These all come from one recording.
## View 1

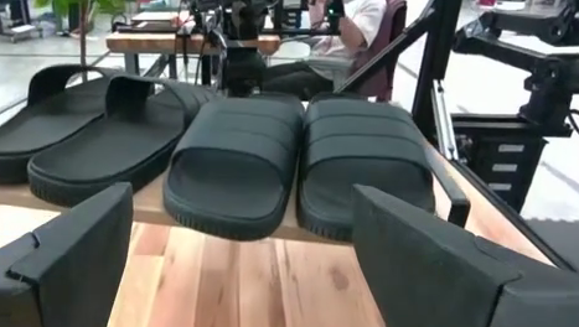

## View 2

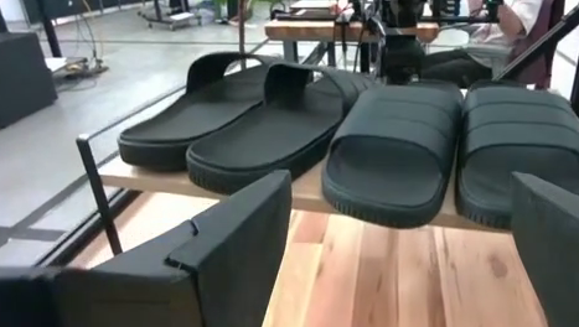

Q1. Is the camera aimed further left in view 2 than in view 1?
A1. yes

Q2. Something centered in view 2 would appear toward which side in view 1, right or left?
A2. left

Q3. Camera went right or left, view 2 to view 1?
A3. right

